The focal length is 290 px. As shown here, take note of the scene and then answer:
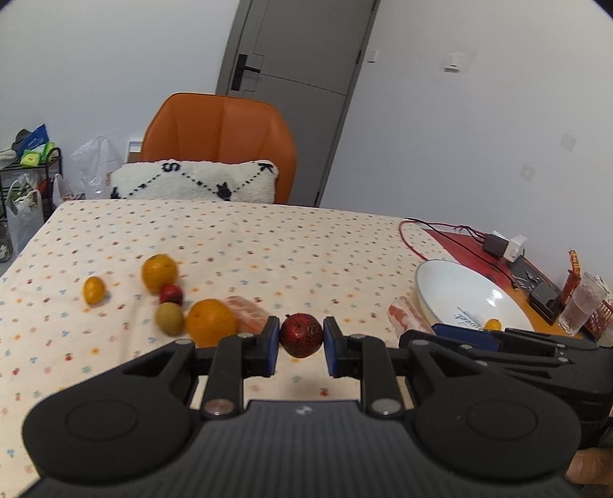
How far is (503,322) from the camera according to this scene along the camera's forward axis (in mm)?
340

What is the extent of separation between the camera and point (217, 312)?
0.21m

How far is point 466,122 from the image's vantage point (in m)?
0.95

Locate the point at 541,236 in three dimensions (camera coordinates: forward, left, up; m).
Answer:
(0.694, -0.788, 0.065)

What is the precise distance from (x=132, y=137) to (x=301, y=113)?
1102mm

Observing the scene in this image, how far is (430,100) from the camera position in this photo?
1121mm

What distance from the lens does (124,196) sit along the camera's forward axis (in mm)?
585

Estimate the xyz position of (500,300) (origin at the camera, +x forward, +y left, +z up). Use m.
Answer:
(0.364, -0.308, -0.070)

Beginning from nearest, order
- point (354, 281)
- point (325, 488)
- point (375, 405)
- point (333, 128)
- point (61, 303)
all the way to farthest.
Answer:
1. point (325, 488)
2. point (375, 405)
3. point (61, 303)
4. point (354, 281)
5. point (333, 128)

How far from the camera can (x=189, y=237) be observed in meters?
0.36

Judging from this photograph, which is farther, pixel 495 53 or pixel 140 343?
pixel 495 53

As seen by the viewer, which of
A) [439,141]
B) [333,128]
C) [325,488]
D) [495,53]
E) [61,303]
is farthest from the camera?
[333,128]

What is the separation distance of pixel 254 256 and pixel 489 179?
97.6 centimetres

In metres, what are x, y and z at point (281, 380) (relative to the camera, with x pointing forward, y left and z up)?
(0.215, 0.018, -0.100)

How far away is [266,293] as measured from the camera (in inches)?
11.97

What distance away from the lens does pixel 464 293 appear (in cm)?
38.3

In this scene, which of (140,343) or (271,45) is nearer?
(140,343)

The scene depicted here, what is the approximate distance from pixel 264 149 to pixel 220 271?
64.5 centimetres

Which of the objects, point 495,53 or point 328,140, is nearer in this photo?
point 495,53

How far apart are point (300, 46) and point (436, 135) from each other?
1036 mm

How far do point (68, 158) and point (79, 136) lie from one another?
0.16m

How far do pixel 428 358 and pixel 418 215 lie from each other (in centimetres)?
129.2

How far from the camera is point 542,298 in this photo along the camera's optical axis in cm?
44.9
